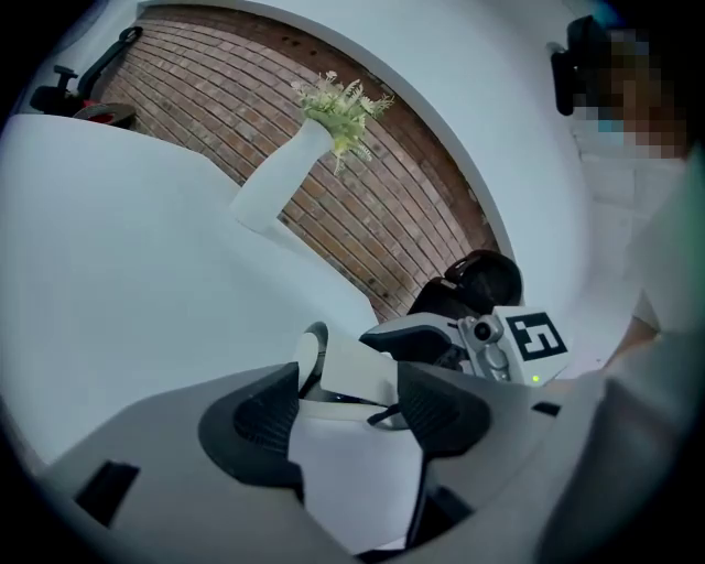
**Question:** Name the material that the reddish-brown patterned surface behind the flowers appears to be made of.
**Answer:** Brick

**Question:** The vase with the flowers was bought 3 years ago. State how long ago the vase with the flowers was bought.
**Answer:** The vase was bought 3 years ago.

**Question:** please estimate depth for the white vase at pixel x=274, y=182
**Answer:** 267 millimeters

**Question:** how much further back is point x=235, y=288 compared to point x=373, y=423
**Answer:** 58 millimeters

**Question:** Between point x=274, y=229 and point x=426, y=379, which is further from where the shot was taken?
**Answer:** point x=274, y=229

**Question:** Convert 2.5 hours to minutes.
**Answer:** 150 minutes

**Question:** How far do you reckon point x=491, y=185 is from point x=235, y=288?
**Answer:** 917 millimeters

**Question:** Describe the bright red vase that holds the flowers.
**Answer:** The vase holding the flowers is white, not red.

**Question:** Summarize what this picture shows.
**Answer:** A fisheye view shows a gripper holding a small white object near a white surface, with a white vase of flowers against a reddish-brown brick background and a second gripper device with a black-and-white marker nearby.

